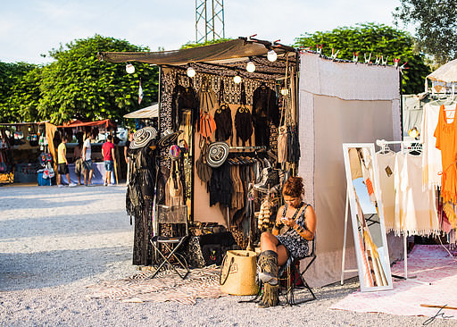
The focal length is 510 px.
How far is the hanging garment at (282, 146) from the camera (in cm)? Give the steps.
Opposite edges: (282, 125), (282, 163)
Physical size ≈ 38.6 cm
Size in pixels = 163 − 125 = 38 px
Distance = focal length × physical size / size in pixels = 510 × 38.6 / 38 = 518.1 cm
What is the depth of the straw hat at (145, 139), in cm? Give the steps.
Opposite edges: (129, 146), (157, 132)
Physical size ≈ 38.2 cm
Size in pixels = √((157 − 129)² + (146 − 132)²) = 31 px
Distance = focal length × physical size / size in pixels = 510 × 38.2 / 31 = 628.5 cm
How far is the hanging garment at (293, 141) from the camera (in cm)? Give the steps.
Opposite edges: (293, 125), (293, 162)
Physical size ≈ 38.2 cm
Size in pixels = 162 − 125 = 37 px
Distance = focal length × physical size / size in pixels = 510 × 38.2 / 37 = 526.5 cm
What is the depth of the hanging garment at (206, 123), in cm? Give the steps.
Opposite edges: (207, 112), (206, 138)
Physical size ≈ 35.2 cm
Size in pixels = √((207 − 206)² + (138 − 112)²) = 26 px
Distance = focal length × physical size / size in pixels = 510 × 35.2 / 26 = 690.5 cm
